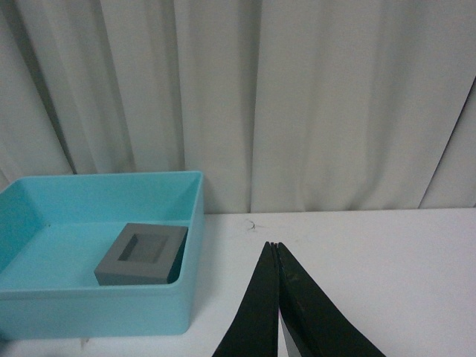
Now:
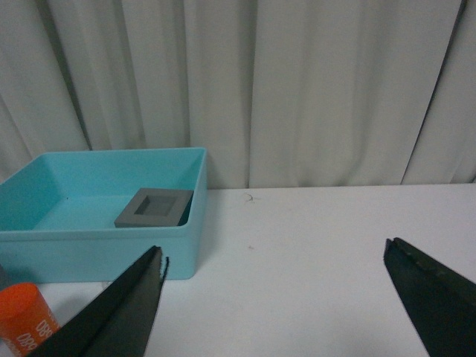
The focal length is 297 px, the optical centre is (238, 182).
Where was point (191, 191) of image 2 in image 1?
[185, 228]
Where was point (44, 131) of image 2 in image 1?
[19, 153]
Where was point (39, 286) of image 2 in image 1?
[6, 345]
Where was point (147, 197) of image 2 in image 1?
[135, 235]
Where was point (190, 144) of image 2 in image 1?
[184, 164]
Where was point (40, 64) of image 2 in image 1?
[10, 80]
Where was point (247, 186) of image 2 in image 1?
[248, 210]
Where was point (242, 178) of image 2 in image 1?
[243, 201]
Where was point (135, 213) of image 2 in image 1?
[120, 258]
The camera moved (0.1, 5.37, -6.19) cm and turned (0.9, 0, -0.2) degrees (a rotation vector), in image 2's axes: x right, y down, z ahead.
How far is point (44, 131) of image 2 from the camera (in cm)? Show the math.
Match in image 1: (19, 153)
Lens distortion: small
With the camera's turn undone = (19, 153) rotated by (-0.9, 0, 0.2) degrees = (19, 157)
Disparity in y = 157 - 131 = 26 px
Pixels from centre = 157 - 182 = -25 px
Depth = (focal length * move down - pixels from centre * move ahead) / disparity = (297 * 5.37 - (-25) * (-6.19)) / 26 = (1594.89 - 154.75) / 26 = 1440.14 / 26 = 55.4 cm
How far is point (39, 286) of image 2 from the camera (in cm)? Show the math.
Match in image 1: (6, 345)
Lens distortion: small
With the camera's turn undone = (6, 345) rotated by (-0.9, 0, 0.2) degrees = (3, 350)
Disparity in y = 350 - 286 = 64 px
Pixels from centre = 350 - 182 = 168 px
Depth = (focal length * move down - pixels from centre * move ahead) / disparity = (297 * 5.37 - 168 * (-6.19)) / 64 = (1594.89 - (-1039.92)) / 64 = 2634.81 / 64 = 41.2 cm
